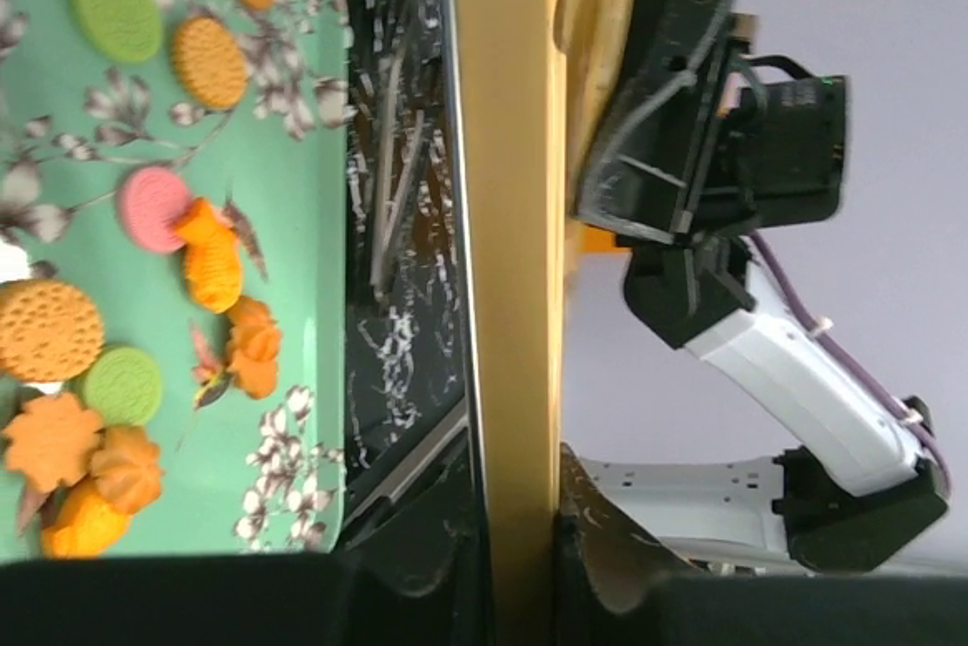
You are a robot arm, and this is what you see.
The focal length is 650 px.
How far off is the orange cookie seen at column 208, row 58 from whoever took this picture in inches? Answer: 14 in.
Along the approach direction, how far must the gripper still advance to reach the mint-green tray seen at column 253, row 482 in inches? Answer: 5 in.
Left of the end effector or right of it, where's the mint-green tray seen at column 253, row 482? Answer: Left.
The gripper must shift which way to line up with the orange cookie seen at column 208, row 58, left or right? Answer: Left.
